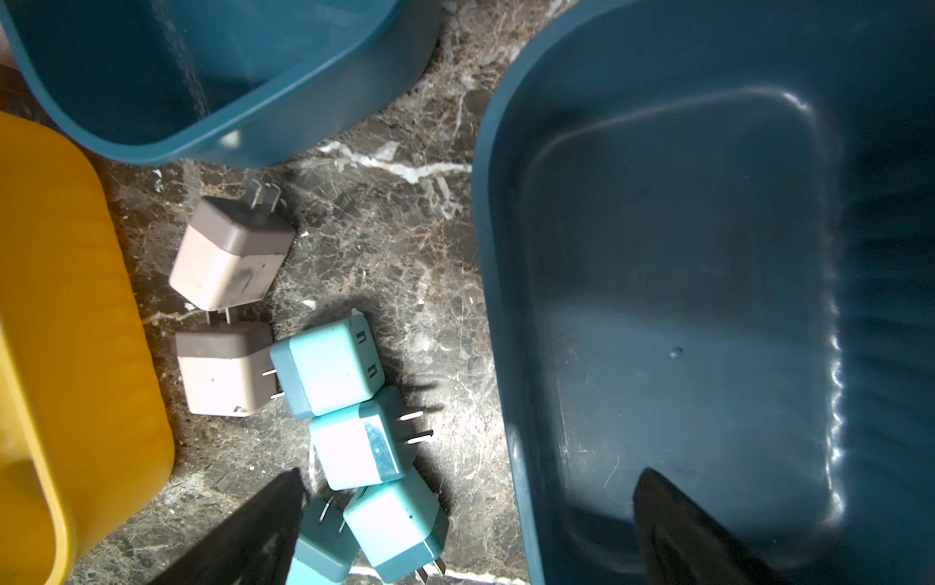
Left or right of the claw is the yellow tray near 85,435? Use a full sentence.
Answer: For alignment with the yellow tray near 85,435, the direction of travel is left.
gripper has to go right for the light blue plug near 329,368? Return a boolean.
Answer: false
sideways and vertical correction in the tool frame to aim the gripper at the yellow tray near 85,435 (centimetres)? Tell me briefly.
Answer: Go 19.1cm left and 4.3cm down.
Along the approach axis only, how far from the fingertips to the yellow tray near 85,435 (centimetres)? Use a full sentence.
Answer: Along the tool axis, the yellow tray near 85,435 sits beyond the tool tip by 5.4cm.
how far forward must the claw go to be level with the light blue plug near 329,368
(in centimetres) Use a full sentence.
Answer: The gripper's remaining advance to be level with the light blue plug near 329,368 is 6.9cm.
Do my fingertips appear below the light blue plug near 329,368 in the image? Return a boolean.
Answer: True.
